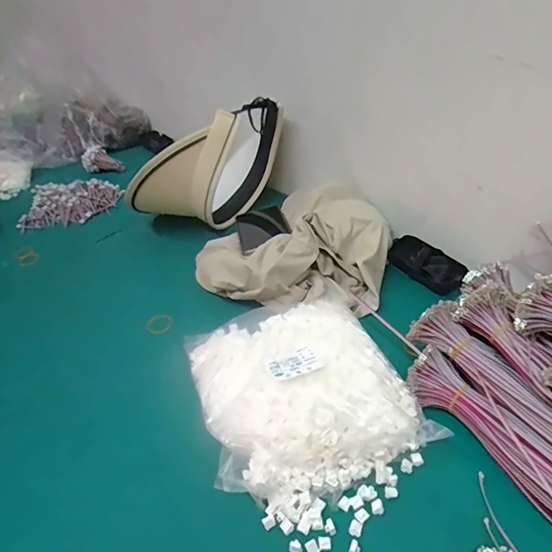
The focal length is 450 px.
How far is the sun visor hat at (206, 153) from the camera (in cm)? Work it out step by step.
Edge pixels: (134, 210), (281, 106)
True span ≈ 28.2 cm
Apparent span = √((281 − 134)² + (210 − 106)²) = 180 px
Depth = focal length × true span / apparent span = 450 × 28.2 / 180 = 70.5 cm
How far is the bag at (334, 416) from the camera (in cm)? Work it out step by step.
Edge pixels: (218, 488), (417, 402)
True span ≈ 21.5 cm
Apparent span = √((417 − 218)² + (488 − 402)²) = 217 px
Depth = focal length × true span / apparent span = 450 × 21.5 / 217 = 44.6 cm
